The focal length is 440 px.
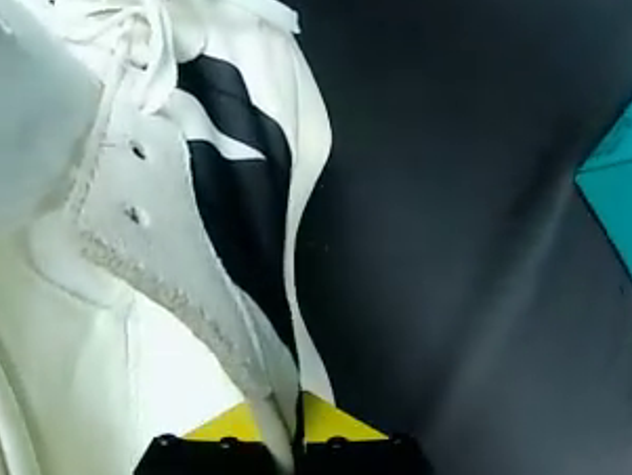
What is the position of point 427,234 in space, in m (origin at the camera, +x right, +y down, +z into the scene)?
(0.070, -0.002, 0.271)

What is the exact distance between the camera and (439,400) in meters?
0.270

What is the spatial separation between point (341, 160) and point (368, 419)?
16.5 cm

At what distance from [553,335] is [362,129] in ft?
0.641

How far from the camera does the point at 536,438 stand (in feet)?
0.903

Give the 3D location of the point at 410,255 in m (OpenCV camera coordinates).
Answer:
(0.059, 0.011, 0.270)

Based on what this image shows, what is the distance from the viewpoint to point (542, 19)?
0.279 metres

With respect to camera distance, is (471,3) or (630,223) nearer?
(630,223)

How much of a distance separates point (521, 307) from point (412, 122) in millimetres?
143

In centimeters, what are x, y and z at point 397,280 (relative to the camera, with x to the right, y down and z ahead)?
(5.1, 2.7, 26.9)

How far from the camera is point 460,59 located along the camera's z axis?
0.274m

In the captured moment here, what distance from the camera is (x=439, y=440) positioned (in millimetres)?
270

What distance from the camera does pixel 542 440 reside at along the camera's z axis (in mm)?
276

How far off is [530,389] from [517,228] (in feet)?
0.377

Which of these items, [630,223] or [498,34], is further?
[498,34]

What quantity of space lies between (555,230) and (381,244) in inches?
5.05

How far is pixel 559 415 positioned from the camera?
0.908ft

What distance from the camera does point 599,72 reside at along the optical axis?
282 mm

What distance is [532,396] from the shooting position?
0.902 ft

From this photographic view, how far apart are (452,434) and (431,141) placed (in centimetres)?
19.5
